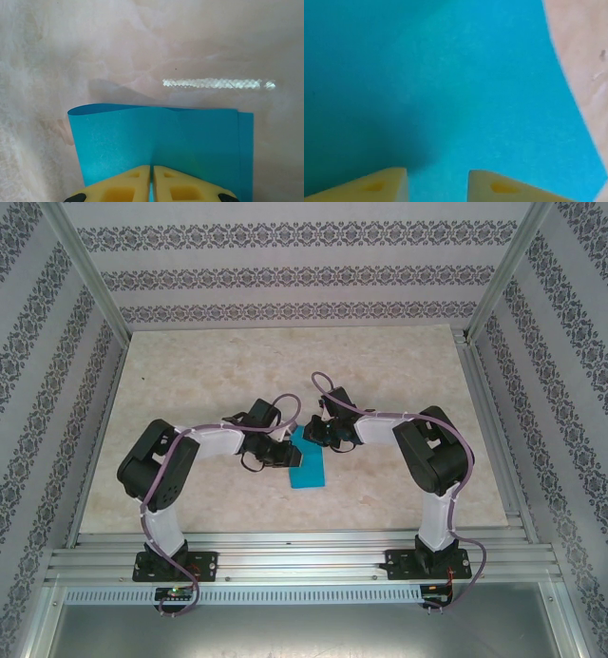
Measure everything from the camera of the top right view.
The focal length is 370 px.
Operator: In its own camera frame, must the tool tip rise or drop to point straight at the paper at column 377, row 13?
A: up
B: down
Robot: A: up
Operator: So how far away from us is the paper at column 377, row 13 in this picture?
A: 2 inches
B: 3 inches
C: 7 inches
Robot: B: 3 inches
